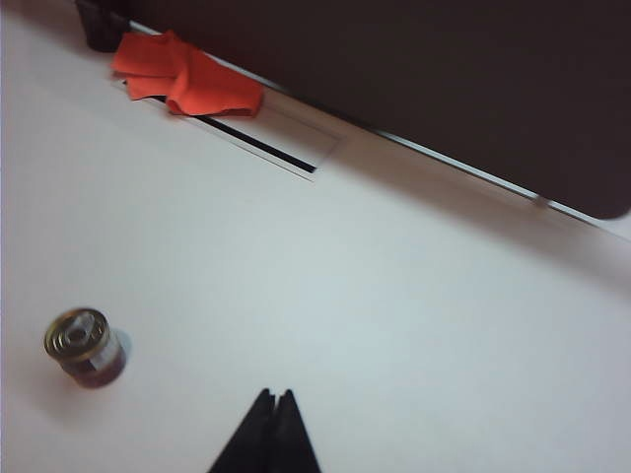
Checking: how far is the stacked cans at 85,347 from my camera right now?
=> Approximately 40.7 cm.
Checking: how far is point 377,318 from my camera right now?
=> Approximately 53.0 cm.
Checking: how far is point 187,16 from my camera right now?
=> Approximately 74.8 cm.
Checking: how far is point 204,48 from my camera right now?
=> Approximately 78.4 cm.
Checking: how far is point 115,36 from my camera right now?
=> Approximately 80.7 cm.
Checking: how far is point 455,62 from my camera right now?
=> Approximately 56.7 cm.
